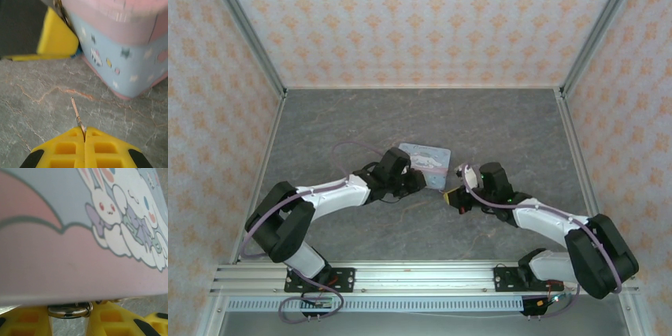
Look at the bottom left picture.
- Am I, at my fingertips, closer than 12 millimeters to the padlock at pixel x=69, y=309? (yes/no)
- No.
